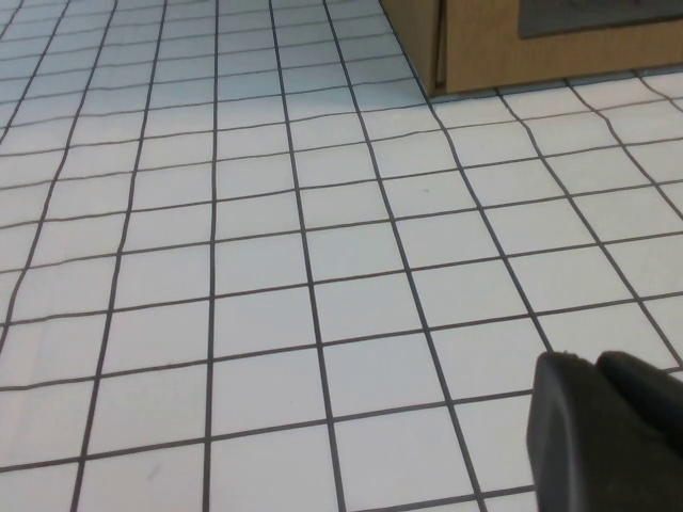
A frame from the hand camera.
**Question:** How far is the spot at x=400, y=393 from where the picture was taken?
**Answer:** 263 mm

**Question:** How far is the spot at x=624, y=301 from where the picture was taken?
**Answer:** 292 mm

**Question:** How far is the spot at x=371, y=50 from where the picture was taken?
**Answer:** 498 mm

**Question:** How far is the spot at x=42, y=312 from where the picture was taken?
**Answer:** 310 mm

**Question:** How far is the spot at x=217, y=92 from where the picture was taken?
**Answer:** 463 mm

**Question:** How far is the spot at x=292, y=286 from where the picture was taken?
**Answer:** 313 mm

